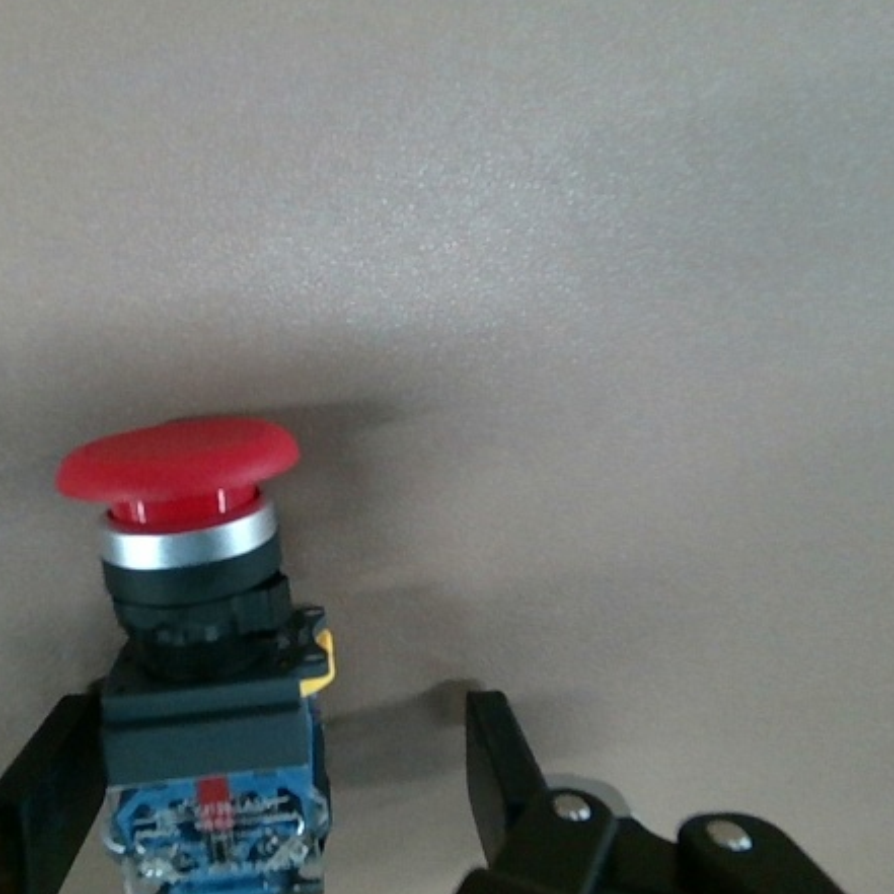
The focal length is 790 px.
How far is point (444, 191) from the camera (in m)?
0.146
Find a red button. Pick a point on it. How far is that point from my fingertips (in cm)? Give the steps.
Where the fingertips would meet: at (283, 720), depth ≈ 16.4 cm
Red button: at (189, 473), depth ≈ 12.5 cm
Ahead = object depth - fingertip depth = 12.5 - 16.4 = -3.9 cm
Right of the fingertips ≈ -1.2 cm
Down from the fingertips ≈ -5.4 cm
Straight-line distance = sqrt(ahead^2 + right^2 + down^2) = sqrt((-3.9)^2 + (-1.2)^2 + (-5.4)^2) = 6.8 cm
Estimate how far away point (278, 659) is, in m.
0.132
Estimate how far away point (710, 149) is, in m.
0.147
